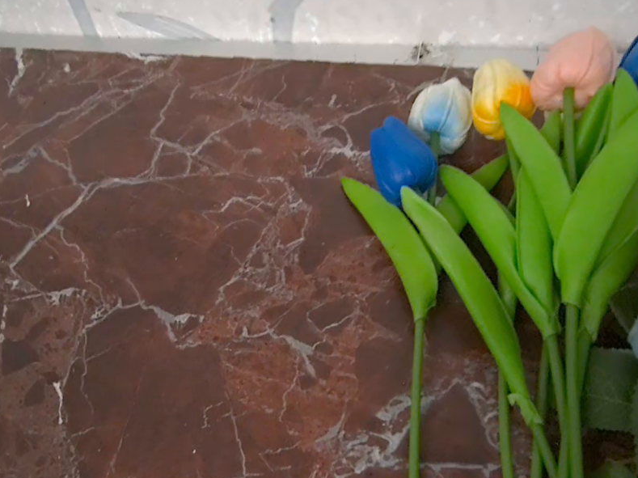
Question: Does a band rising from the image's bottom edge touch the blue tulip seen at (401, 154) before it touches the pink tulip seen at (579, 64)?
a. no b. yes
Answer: b. yes

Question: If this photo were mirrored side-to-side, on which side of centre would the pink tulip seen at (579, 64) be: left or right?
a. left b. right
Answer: a. left

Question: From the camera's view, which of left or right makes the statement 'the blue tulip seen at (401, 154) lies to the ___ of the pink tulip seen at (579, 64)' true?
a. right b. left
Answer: b. left

